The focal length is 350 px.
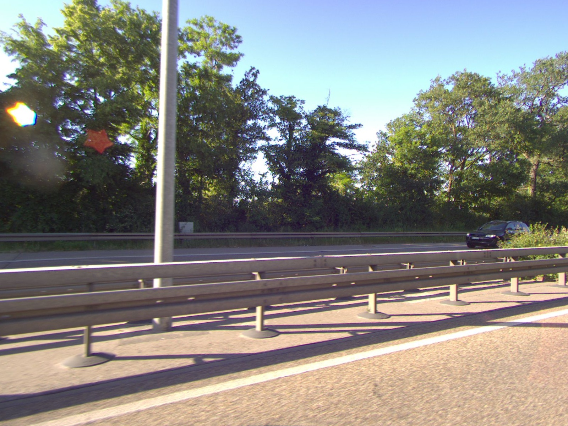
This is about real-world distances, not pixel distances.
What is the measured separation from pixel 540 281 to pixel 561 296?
7.54 feet

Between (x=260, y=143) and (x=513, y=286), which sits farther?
(x=260, y=143)

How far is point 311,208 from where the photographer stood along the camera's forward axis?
25.1 m

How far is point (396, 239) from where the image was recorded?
80.3 ft

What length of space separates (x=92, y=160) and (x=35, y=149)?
2355 mm

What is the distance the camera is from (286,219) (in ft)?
81.8

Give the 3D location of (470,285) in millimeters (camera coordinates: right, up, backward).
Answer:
(4392, -1653, -8342)

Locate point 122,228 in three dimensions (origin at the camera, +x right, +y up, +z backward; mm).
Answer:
(-8783, -824, -18797)

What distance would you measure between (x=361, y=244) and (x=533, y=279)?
453 inches

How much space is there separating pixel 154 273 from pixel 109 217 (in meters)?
16.6

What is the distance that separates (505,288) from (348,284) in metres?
4.65

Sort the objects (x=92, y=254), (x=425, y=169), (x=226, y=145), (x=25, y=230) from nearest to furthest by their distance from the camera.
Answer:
(x=92, y=254) → (x=25, y=230) → (x=226, y=145) → (x=425, y=169)

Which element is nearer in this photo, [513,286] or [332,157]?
[513,286]

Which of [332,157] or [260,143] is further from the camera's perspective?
[260,143]

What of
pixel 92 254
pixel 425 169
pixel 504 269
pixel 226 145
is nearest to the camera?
pixel 504 269

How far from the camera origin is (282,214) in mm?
25243

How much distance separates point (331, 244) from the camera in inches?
774

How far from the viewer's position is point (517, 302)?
20.5ft

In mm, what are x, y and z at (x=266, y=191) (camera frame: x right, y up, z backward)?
(-1197, 1394, -23547)

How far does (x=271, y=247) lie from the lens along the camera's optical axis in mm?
17382

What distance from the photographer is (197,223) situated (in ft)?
70.0

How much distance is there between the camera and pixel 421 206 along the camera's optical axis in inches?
1226

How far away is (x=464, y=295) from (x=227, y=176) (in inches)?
796
